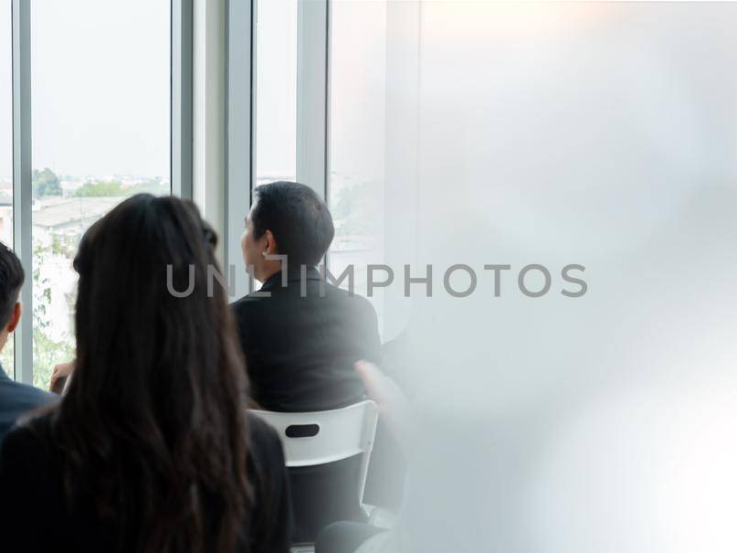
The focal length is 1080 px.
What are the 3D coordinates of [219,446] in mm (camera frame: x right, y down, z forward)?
(-148, 169, 1069)

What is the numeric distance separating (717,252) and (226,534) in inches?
22.9

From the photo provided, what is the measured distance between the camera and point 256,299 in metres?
2.34

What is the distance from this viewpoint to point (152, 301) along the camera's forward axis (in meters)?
1.04

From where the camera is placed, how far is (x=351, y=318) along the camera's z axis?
7.50 ft

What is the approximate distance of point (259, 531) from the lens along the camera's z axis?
1133 mm

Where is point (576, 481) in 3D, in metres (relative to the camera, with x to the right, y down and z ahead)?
(0.15, 0.15, 0.78)

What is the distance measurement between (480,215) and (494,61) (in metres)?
0.11

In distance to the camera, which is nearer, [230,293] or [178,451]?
[178,451]

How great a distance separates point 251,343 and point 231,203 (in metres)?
2.49

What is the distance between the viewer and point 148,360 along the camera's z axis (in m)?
1.04

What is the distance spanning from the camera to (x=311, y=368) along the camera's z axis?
2.29 m

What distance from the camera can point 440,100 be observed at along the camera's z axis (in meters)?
0.80

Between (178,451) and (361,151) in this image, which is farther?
(178,451)

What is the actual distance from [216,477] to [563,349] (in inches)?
17.0

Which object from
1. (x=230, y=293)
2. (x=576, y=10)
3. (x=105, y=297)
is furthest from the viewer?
(x=230, y=293)

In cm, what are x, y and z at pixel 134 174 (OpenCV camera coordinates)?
(-110, -48, 508)

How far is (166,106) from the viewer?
5028mm

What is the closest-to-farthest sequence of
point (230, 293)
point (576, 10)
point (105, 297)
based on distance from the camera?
point (576, 10) < point (105, 297) < point (230, 293)

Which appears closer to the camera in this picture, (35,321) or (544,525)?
(544,525)

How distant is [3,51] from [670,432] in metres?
4.68

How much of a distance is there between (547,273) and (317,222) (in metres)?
1.79

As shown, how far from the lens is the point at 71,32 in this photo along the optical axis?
5007 mm
